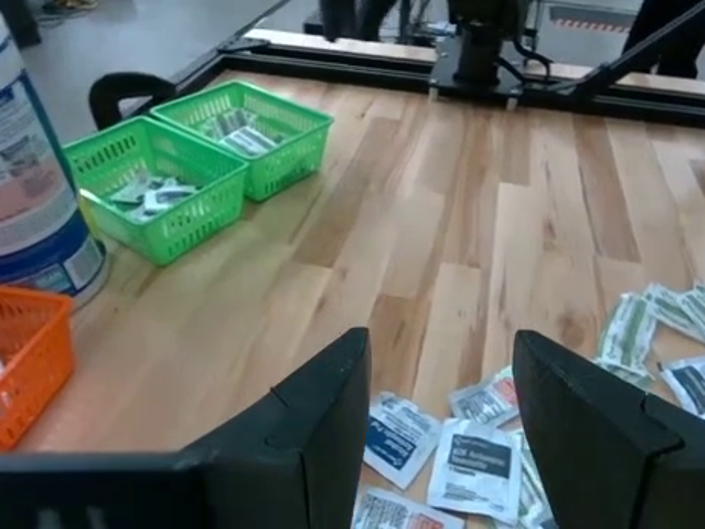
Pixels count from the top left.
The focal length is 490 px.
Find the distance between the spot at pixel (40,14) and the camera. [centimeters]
The camera sees the spot at pixel (40,14) at a depth of 381.0 centimeters.
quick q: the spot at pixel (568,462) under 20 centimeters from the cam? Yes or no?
Yes.
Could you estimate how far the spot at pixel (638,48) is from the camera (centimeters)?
The distance from the camera to the spot at pixel (638,48) is 59.2 centimeters.
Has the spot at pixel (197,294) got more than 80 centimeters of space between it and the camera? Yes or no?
No.
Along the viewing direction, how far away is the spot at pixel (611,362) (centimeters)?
In this image, the depth of the spot at pixel (611,362) is roughly 33.9 centimeters.
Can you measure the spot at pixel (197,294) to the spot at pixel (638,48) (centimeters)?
The spot at pixel (638,48) lies at a distance from the spot at pixel (197,294) of about 60.0 centimeters.
